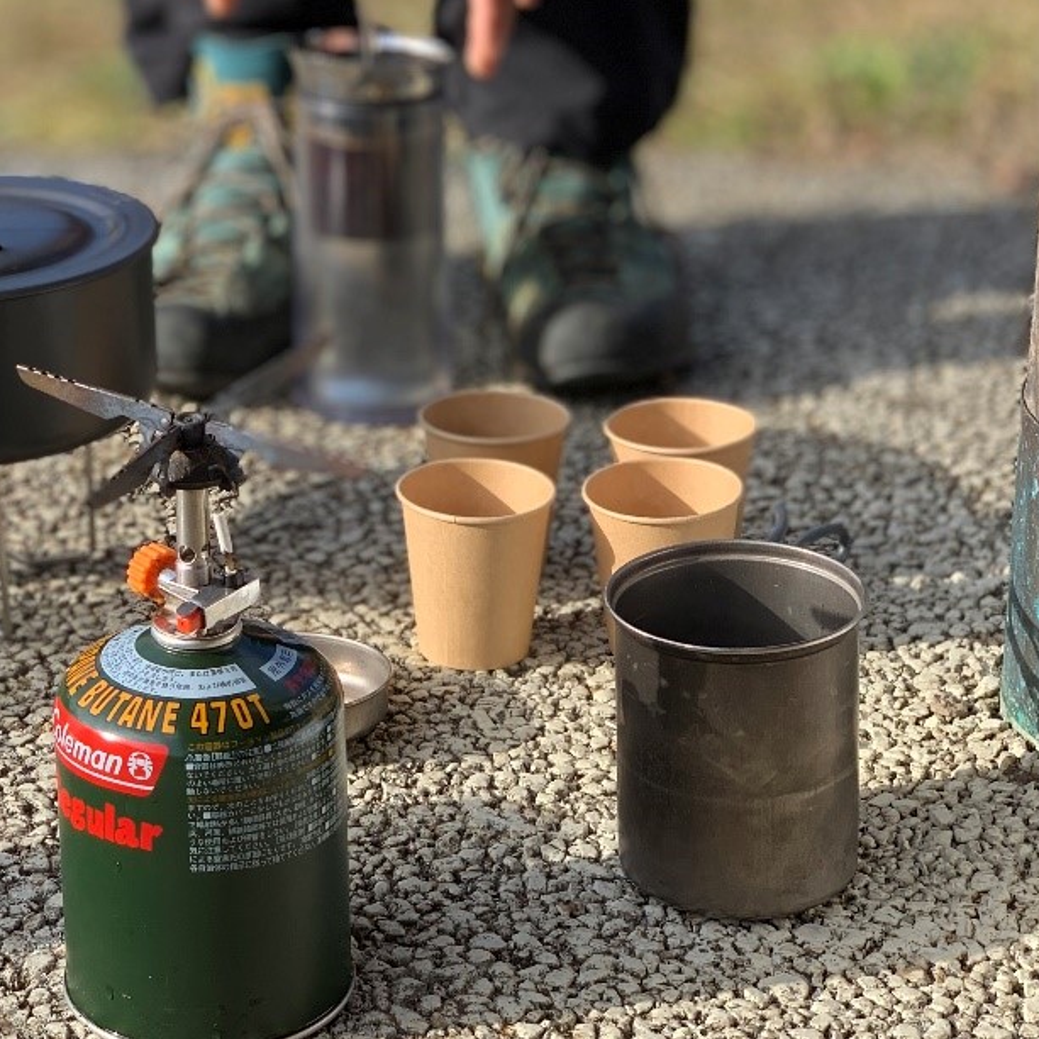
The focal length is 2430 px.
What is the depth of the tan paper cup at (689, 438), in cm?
249.0
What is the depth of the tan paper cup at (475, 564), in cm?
228.9
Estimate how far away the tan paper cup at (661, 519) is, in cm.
234.4
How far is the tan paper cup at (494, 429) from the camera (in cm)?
250.6
